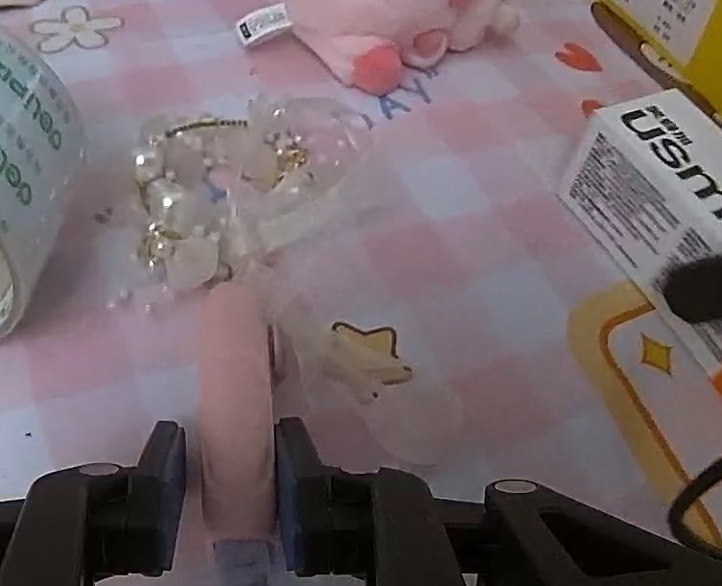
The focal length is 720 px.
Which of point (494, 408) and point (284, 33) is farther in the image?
point (284, 33)

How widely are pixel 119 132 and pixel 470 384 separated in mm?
144

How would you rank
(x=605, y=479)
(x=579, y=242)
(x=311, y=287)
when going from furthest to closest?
1. (x=579, y=242)
2. (x=311, y=287)
3. (x=605, y=479)

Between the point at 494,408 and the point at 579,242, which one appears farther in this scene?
the point at 579,242

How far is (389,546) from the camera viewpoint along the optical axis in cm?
8.2

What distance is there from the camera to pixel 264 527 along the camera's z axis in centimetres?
12.6

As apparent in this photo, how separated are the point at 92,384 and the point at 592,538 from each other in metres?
0.133

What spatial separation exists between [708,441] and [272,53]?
0.709 ft

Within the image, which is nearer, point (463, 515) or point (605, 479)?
point (463, 515)

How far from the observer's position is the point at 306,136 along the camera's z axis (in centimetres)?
24.7

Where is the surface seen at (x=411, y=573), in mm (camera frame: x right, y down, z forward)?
(7, 31, 76)

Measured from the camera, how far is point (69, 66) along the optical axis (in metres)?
0.252

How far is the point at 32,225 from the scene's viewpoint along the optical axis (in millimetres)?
142

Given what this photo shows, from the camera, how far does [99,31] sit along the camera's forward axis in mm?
270

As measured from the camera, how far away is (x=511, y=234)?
0.238m

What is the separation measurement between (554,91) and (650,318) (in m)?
0.121

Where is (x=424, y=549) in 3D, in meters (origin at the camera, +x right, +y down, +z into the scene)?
(0.008, 0.030, 0.082)

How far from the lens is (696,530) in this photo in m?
0.182

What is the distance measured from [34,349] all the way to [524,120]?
0.205 m

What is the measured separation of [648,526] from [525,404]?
0.165 feet

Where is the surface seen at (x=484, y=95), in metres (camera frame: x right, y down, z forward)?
(0.053, -0.080, 0.287)

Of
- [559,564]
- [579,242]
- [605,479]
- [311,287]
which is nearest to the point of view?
[559,564]

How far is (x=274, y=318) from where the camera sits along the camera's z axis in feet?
0.649
